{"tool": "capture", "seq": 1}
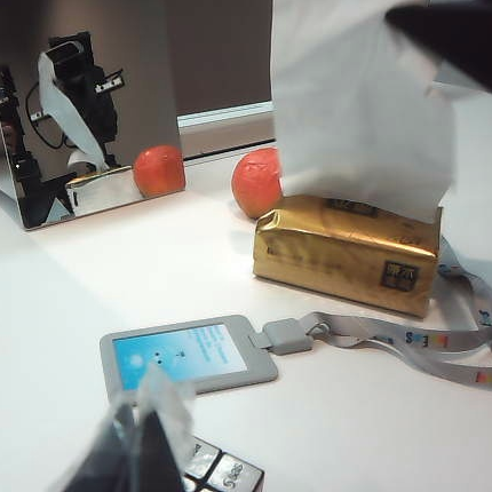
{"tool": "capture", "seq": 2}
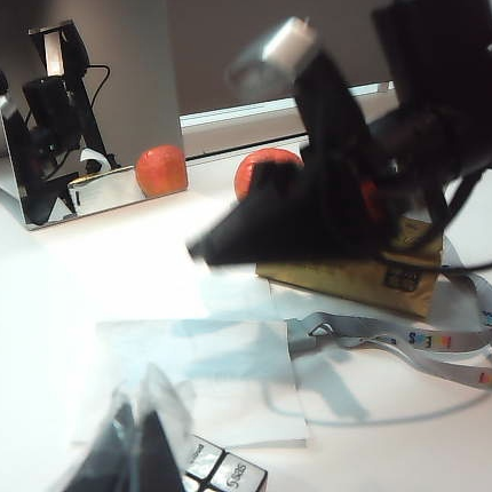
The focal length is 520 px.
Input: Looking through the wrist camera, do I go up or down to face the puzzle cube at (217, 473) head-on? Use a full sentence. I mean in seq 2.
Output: Shift down, then it points at the puzzle cube at (217, 473).
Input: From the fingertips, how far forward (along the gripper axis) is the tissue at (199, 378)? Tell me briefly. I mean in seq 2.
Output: About 173 millimetres along the axis.
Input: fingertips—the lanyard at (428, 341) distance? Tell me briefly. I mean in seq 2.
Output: Something like 314 millimetres.
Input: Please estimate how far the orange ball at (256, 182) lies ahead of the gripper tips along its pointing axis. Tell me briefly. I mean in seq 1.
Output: The orange ball at (256, 182) is 397 millimetres ahead.
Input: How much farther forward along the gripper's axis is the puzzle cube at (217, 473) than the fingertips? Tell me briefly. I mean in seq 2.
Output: That'd be 68 millimetres.
